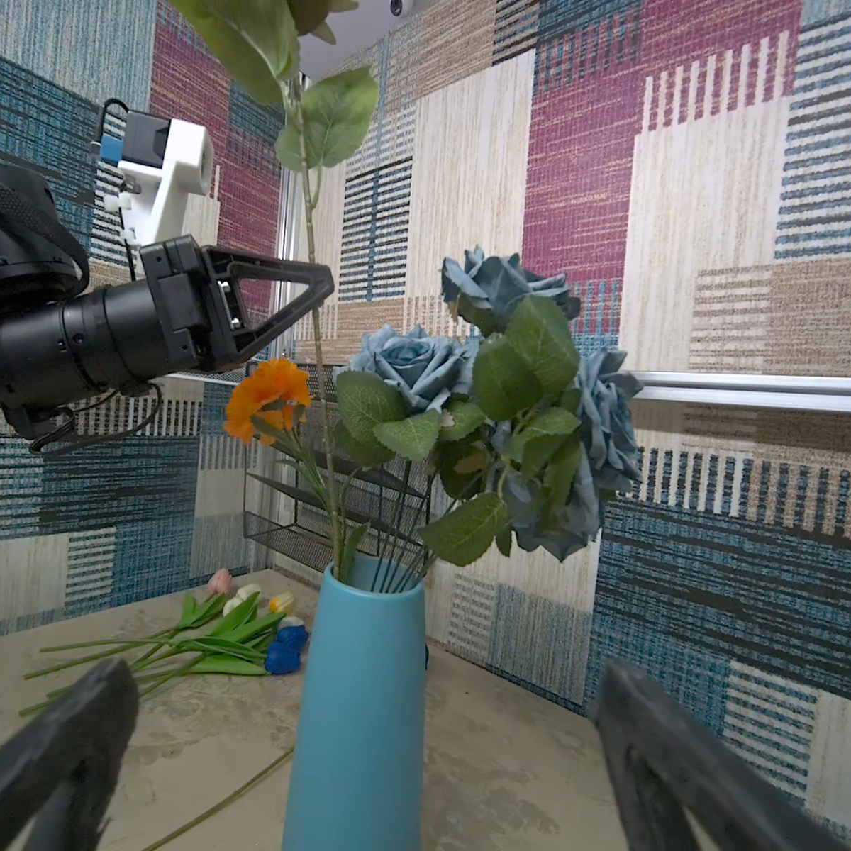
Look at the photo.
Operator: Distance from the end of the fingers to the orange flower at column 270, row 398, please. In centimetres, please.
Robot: 30.0
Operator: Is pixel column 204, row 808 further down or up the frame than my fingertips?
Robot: down
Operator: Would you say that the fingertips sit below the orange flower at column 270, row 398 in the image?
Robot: yes
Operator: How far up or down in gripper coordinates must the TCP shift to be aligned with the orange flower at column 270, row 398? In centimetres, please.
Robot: down: 6.8
